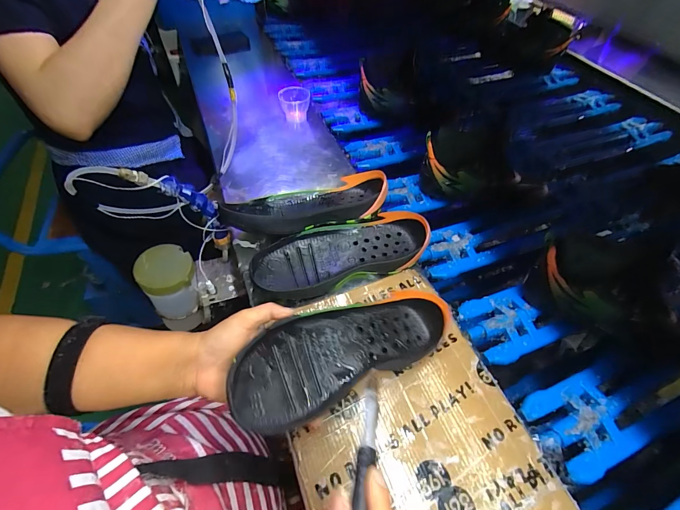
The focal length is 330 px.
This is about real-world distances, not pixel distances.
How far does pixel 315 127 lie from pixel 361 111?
0.457 feet

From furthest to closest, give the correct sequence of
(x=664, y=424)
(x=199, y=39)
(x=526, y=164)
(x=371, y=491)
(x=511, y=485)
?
1. (x=199, y=39)
2. (x=526, y=164)
3. (x=664, y=424)
4. (x=511, y=485)
5. (x=371, y=491)

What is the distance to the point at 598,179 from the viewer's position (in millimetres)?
691

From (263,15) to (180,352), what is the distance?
3.704ft

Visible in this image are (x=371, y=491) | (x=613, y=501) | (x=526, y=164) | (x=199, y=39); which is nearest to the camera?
(x=371, y=491)

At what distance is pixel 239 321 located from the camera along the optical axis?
0.322 metres

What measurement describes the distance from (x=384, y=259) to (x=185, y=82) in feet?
3.275

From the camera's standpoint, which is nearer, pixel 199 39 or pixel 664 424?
pixel 664 424

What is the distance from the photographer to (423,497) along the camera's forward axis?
0.311 metres

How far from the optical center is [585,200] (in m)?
0.650

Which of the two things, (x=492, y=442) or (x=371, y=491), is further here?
(x=492, y=442)

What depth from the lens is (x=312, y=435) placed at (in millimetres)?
340

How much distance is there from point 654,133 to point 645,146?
63mm

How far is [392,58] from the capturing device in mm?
813

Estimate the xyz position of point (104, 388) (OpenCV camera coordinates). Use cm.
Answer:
(-20.1, 11.3, 28.2)

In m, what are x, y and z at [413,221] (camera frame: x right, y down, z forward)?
(0.105, -0.048, 0.478)

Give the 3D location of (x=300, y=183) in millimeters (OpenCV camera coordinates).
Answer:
(-70, -128, 590)

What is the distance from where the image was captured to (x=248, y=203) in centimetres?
50.1

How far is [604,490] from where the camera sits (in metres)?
0.527

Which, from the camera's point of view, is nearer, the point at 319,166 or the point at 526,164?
the point at 319,166

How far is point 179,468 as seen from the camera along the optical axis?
0.314 m

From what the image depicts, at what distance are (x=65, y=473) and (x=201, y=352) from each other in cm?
13.0

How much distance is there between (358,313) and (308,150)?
389 mm
